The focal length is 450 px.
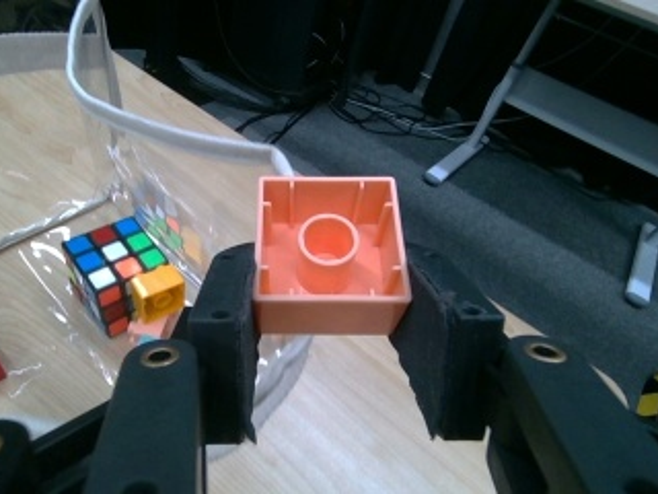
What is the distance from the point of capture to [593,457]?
5.2 cm

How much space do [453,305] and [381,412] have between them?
0.292m

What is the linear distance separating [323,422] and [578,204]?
189.8 cm

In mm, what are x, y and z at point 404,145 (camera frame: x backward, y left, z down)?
(-1894, -306, -423)

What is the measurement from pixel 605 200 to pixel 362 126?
3.483 ft

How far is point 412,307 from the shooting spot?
0.297 ft

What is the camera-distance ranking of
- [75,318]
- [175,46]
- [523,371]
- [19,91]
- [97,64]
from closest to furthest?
[523,371]
[97,64]
[75,318]
[19,91]
[175,46]

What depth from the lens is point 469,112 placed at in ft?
6.850

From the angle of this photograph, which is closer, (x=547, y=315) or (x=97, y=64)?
(x=97, y=64)

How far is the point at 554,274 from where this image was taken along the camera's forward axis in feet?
5.124

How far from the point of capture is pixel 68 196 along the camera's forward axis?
0.404m

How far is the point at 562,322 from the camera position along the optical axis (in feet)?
4.668

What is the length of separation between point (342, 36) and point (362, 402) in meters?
1.789

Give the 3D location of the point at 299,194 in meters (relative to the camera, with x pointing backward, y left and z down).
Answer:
(-0.110, 0.008, -0.013)

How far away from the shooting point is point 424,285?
3.35 inches

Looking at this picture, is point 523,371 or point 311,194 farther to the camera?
point 311,194

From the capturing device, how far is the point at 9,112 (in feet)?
1.515

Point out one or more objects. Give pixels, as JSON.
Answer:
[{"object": "orange block", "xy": [327, 254]}]
